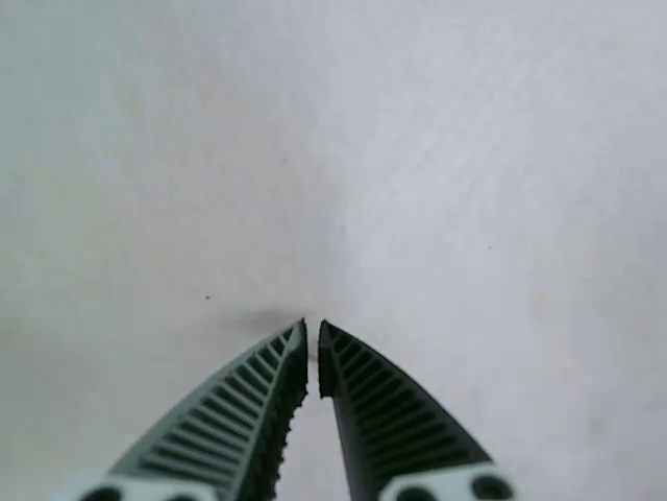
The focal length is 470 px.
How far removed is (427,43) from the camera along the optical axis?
11.9 centimetres

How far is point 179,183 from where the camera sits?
121mm

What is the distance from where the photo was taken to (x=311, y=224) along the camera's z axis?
125mm

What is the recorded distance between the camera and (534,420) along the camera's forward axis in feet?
0.45

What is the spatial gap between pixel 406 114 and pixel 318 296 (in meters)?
0.05

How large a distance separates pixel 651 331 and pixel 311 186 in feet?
0.35

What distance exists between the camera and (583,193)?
0.419 ft

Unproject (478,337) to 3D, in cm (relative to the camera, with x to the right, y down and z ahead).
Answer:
(4.1, 2.4, 13.3)

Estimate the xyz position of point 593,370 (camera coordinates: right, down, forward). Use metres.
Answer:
(0.075, 0.034, 0.136)

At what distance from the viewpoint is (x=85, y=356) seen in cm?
12.7

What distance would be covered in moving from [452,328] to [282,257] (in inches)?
2.02

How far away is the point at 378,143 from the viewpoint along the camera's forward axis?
12.2cm

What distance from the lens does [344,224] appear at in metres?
0.12

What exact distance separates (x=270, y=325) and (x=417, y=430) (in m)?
0.06

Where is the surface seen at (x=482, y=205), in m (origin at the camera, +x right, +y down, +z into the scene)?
(0.040, -0.013, 0.127)

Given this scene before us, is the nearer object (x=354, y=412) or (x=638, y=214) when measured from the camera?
(x=354, y=412)

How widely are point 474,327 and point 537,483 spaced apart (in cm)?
5.3

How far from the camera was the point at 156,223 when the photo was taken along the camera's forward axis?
0.401ft

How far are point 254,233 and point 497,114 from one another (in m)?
0.07

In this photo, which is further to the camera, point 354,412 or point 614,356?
point 614,356
